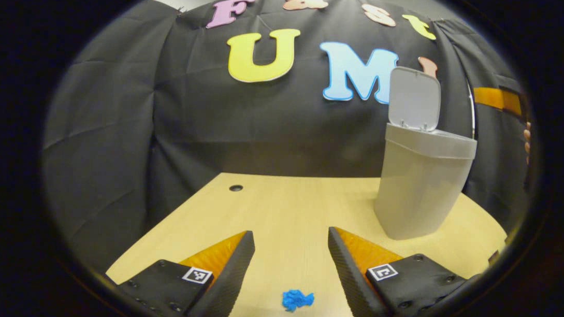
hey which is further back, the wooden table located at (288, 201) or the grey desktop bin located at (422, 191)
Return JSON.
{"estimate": "wooden table"}
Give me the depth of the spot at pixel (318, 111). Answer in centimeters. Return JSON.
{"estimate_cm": 65.6}
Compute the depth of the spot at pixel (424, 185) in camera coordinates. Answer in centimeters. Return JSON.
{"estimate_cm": 25.4}
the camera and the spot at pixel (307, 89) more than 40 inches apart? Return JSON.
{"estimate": false}
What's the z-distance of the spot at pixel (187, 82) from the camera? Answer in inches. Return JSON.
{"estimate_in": 26.7}
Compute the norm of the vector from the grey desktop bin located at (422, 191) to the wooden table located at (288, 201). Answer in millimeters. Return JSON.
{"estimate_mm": 431}
